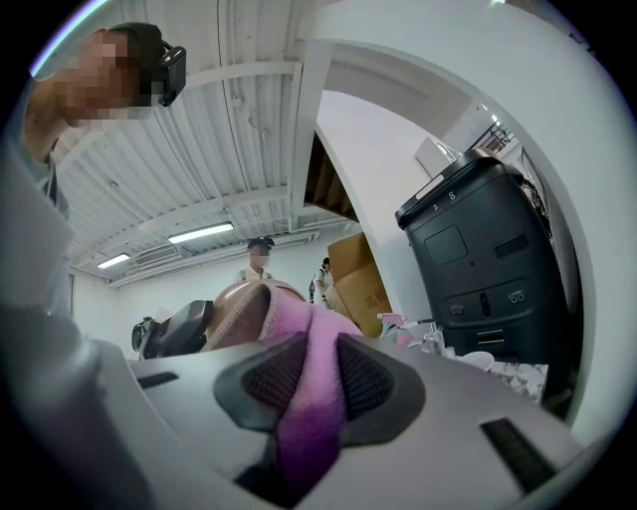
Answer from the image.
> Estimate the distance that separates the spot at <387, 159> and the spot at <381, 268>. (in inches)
42 inches or so.
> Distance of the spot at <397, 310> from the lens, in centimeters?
The depth is 78 centimeters.
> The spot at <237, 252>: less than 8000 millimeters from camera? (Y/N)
Y
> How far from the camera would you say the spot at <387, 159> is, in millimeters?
Somewhere near 1178 millimeters.
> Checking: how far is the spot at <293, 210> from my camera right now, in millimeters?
Roughly 2722 millimeters from the viewpoint.
